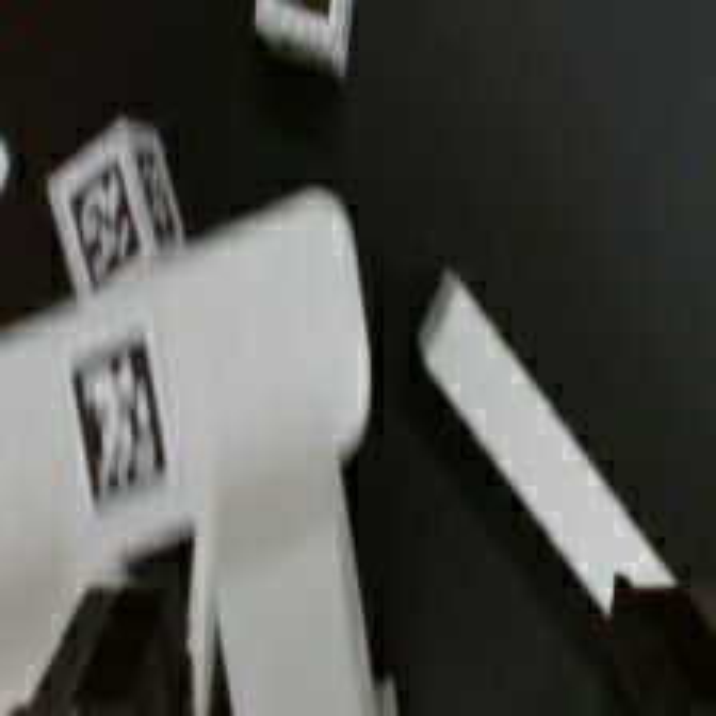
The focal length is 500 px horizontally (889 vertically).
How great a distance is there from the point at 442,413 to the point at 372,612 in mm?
59

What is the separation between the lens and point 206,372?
0.410 ft

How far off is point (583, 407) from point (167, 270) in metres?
0.17

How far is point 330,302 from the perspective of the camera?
0.407 ft

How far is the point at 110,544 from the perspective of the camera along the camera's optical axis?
0.422 ft

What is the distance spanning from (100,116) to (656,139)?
226 millimetres

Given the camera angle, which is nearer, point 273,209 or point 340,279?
point 340,279

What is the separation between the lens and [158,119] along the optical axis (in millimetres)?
206

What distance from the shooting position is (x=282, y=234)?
4.83 inches

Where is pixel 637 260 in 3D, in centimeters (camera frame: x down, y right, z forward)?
(-2.2, 11.4, 21.1)

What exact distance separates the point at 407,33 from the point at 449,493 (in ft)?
0.36

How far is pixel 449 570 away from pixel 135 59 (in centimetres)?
17.8

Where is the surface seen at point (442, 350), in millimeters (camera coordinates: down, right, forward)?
(0, 29, 184)

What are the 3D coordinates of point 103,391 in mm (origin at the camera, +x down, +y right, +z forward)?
(5, -64, 126)

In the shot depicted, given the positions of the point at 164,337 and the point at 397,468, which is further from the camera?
the point at 397,468

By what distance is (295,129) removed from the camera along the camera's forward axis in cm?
20.6

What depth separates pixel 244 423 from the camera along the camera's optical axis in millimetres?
126

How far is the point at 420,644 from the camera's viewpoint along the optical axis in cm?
22.7

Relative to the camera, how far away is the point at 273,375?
0.410ft

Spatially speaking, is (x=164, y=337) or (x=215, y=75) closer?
(x=164, y=337)

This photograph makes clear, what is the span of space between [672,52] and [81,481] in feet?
0.74
